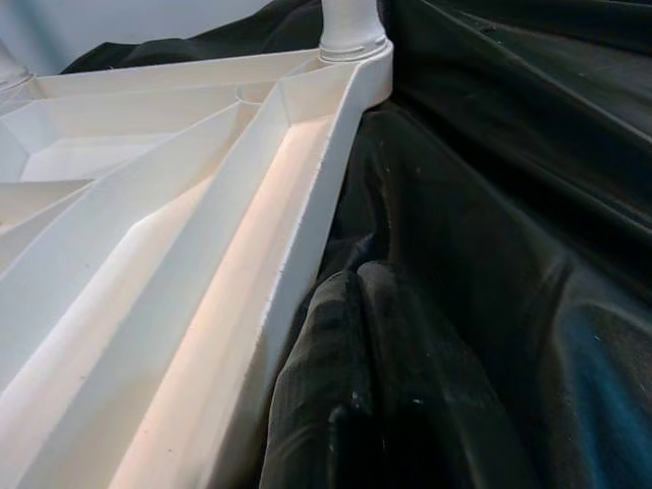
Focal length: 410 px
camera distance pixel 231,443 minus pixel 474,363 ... 26 millimetres
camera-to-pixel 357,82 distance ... 259 millimetres
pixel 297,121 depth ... 283 millimetres
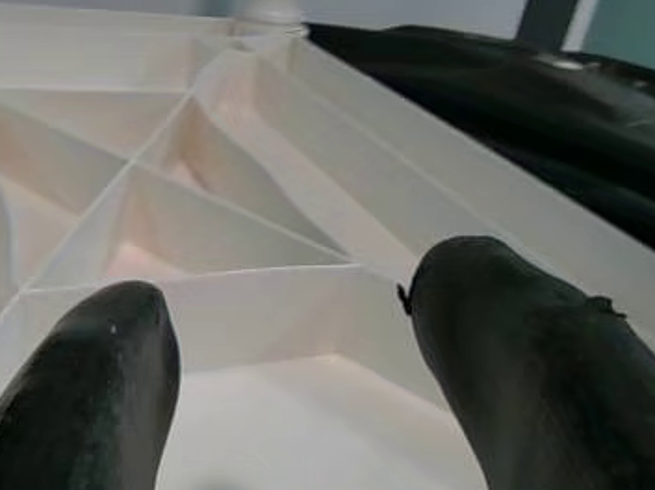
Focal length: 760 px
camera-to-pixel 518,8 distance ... 748 millimetres
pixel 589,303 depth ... 83 millimetres
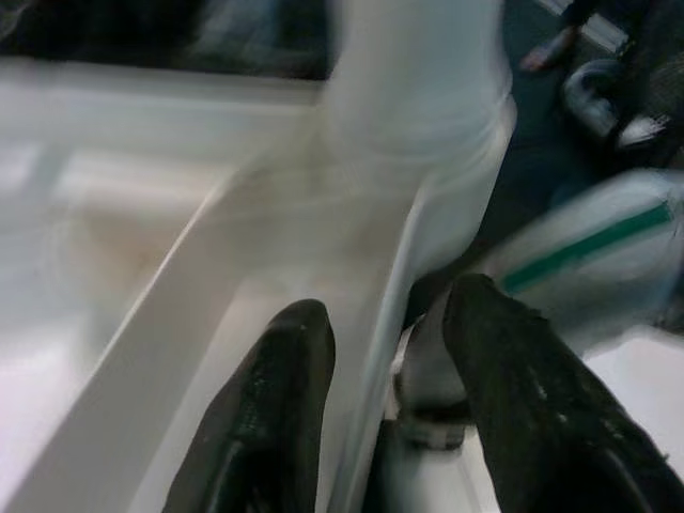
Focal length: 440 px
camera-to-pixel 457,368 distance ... 100 millimetres
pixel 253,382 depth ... 66 millimetres
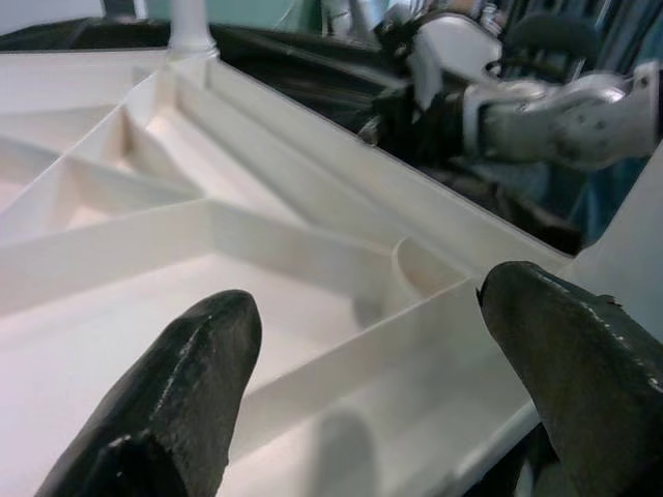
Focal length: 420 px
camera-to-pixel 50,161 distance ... 226 millimetres
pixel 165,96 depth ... 375 millimetres
